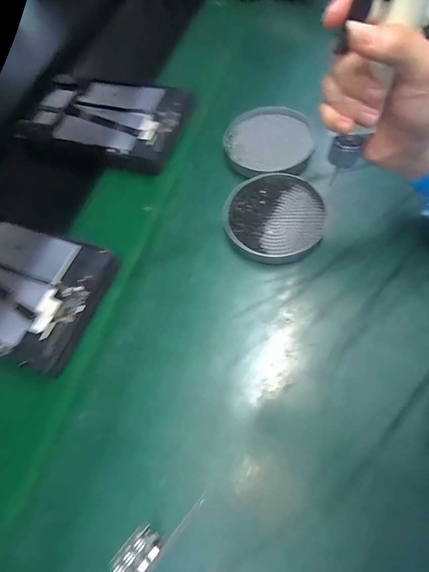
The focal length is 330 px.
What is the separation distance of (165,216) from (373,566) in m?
0.40

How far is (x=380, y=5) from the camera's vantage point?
0.20m

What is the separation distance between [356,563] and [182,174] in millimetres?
447

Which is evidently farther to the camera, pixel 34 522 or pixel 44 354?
pixel 44 354

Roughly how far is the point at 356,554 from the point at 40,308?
1.240 ft

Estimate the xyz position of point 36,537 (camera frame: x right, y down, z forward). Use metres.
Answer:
(-0.154, 0.217, 0.282)

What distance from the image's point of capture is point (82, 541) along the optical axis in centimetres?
27.8

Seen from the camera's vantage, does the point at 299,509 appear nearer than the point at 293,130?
Yes

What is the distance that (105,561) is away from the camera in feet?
0.89

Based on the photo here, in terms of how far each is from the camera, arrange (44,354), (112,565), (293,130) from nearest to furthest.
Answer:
(112,565) → (44,354) → (293,130)

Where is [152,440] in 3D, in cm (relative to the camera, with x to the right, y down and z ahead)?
(-5.9, 14.8, 31.3)

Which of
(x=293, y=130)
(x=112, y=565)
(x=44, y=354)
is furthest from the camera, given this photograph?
(x=293, y=130)

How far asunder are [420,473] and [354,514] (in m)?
0.07

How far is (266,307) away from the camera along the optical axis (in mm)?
352

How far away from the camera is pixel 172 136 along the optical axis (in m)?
0.46

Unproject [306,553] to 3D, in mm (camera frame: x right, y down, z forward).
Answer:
(77, 223, 273)

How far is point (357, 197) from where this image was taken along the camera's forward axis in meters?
0.36

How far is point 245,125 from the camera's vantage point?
447 mm

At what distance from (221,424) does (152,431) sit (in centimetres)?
6.7

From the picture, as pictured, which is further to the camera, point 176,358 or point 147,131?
point 147,131

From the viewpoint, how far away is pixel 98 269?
37.6 centimetres

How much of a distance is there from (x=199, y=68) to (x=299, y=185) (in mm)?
391

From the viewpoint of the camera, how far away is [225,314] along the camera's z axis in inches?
14.07
